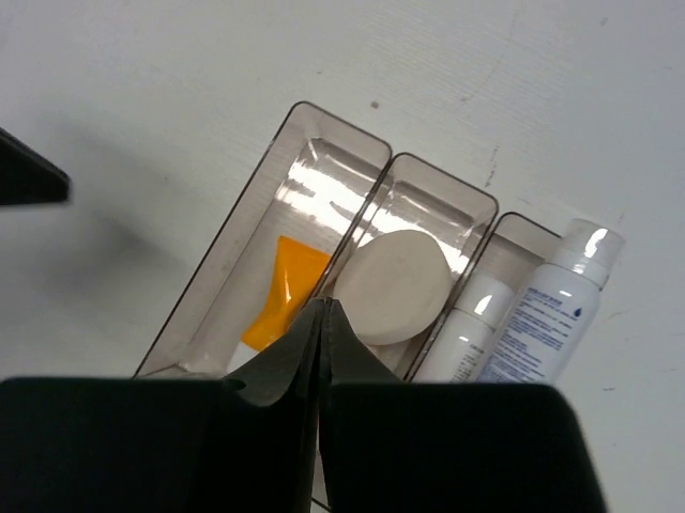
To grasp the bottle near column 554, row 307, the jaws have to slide right.
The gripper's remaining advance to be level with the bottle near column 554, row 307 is 4.9 centimeters.
